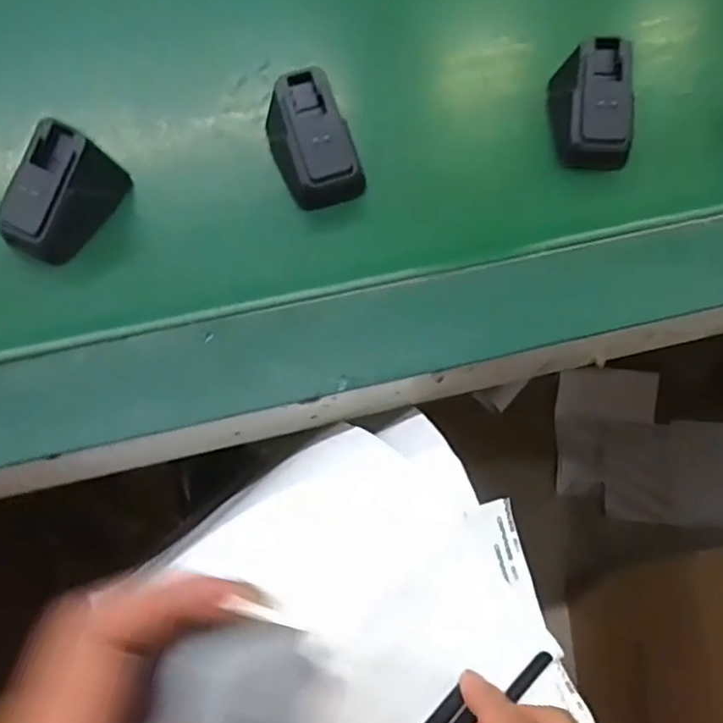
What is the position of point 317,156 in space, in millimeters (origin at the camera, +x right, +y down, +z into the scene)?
(-24, -111, 343)

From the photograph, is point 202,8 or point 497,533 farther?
point 202,8

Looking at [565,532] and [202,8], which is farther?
[565,532]

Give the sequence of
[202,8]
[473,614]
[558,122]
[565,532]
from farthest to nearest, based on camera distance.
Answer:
[565,532] > [202,8] > [558,122] > [473,614]

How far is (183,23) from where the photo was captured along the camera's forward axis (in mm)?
716

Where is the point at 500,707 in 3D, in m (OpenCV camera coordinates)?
(0.055, 0.138, 0.252)

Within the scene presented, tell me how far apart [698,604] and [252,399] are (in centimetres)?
52.2

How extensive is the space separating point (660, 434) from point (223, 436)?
0.913m

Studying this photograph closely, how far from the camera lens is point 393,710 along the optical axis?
275mm

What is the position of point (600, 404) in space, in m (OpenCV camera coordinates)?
(0.395, 0.071, 1.048)

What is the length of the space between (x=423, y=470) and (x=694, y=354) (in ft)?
2.827

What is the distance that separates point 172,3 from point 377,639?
685mm

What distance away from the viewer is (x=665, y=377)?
3.407 feet

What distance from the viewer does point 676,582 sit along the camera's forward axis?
0.644 meters

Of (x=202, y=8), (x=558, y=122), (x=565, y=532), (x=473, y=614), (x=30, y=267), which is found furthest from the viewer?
(x=565, y=532)

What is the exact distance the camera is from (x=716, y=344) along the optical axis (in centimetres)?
99.4

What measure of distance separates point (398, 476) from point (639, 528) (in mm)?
798

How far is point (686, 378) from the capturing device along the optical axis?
1026mm

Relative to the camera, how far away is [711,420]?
1.023 m

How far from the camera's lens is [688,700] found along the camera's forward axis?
2.033 ft

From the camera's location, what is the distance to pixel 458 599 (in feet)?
0.987

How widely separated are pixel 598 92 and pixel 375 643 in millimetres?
312

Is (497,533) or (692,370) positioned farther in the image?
(692,370)
